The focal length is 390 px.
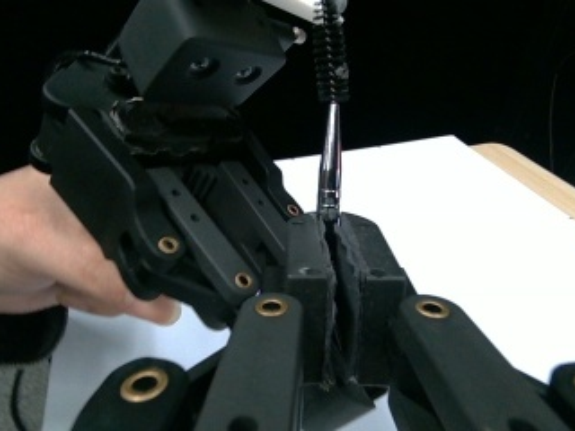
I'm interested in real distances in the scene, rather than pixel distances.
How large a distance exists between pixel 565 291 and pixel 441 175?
0.624 ft

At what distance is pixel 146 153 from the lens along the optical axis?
0.12 m

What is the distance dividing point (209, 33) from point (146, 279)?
7.1 centimetres

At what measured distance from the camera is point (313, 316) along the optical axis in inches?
2.95

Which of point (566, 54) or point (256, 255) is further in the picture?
point (566, 54)

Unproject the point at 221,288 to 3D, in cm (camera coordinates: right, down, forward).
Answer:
(-1.8, 2.0, 10.7)

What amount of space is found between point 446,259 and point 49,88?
33.7 cm

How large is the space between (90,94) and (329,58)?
77 mm

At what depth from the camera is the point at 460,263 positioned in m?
0.36

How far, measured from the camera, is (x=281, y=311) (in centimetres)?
6.6

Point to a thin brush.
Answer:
(327, 162)

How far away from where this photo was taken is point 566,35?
42.98 inches

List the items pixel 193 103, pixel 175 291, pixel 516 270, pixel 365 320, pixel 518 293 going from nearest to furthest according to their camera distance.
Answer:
pixel 365 320 → pixel 175 291 → pixel 193 103 → pixel 518 293 → pixel 516 270

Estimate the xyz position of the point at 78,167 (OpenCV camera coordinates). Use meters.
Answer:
(-0.063, -0.014, 0.117)

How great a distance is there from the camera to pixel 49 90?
117 mm

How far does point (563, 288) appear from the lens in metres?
0.34

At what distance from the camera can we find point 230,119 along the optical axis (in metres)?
0.16

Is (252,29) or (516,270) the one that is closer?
(252,29)
